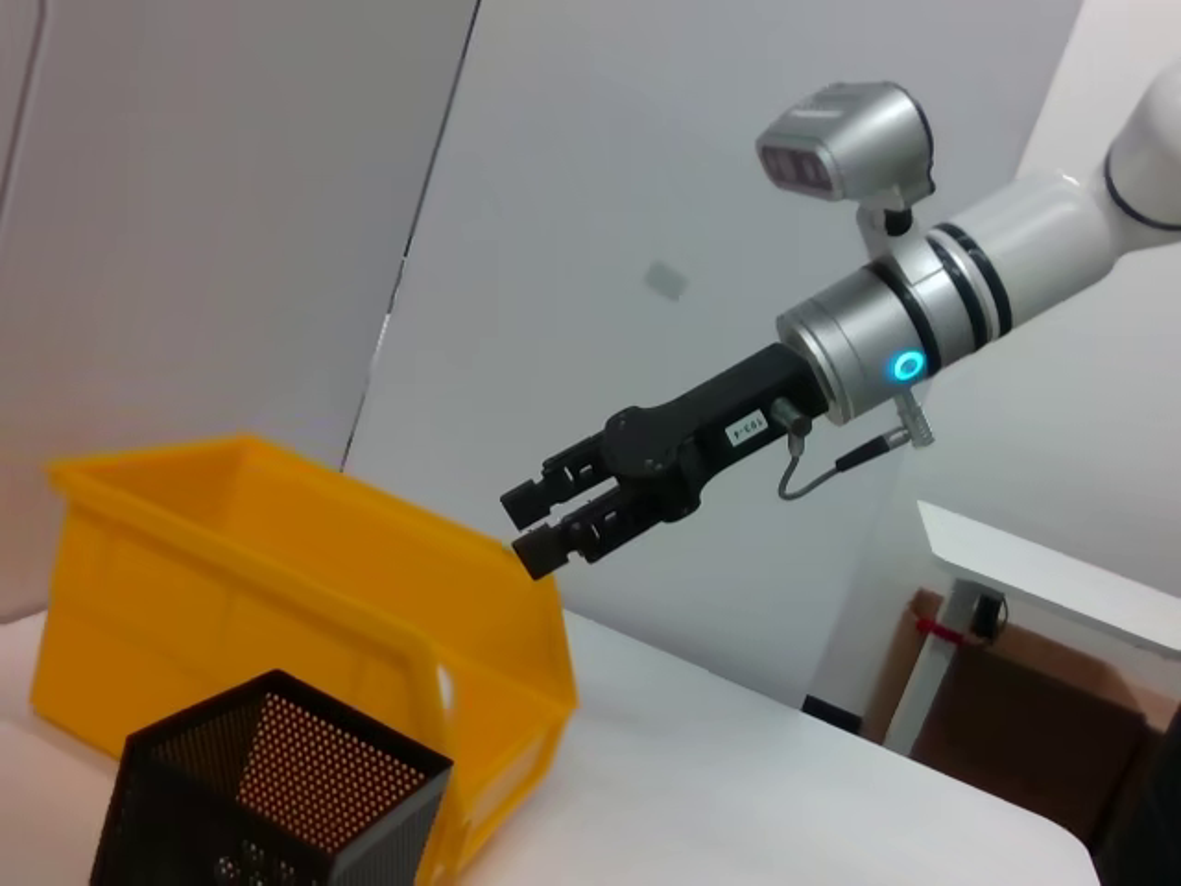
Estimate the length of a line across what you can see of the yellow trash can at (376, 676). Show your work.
Real size ≈ 23.9 cm
Endpoints: (61, 544), (554, 751)
Size in the image = √((554 - 61)² + (751 - 544)²) = 535 px
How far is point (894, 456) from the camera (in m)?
0.817
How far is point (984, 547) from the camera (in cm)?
216.6
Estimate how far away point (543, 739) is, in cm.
52.6
